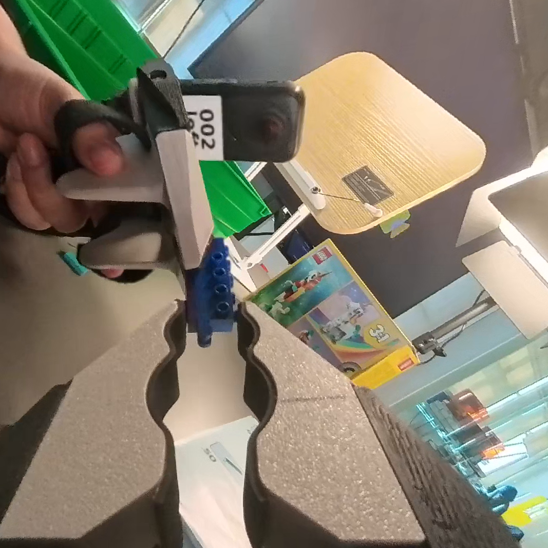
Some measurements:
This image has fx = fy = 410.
the spot at pixel (438, 77) distance to camera:
174.5 cm
estimated depth of the set box seen at (328, 318):
48.8 cm
closest to lens, the spot at pixel (416, 324) or the blue brick seen at (214, 291):
The blue brick seen at (214, 291)
sensor-to-spot at pixel (134, 312) distance:
27.9 cm
